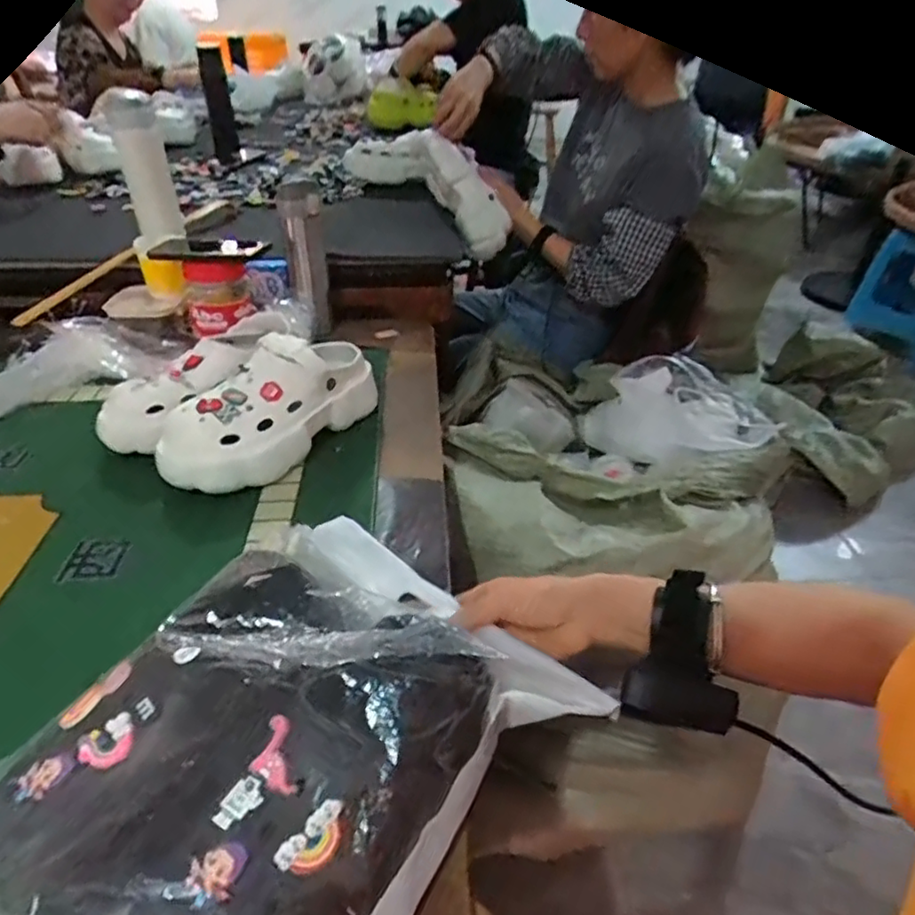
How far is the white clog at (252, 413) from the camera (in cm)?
72.6
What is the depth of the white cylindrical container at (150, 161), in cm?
93.9
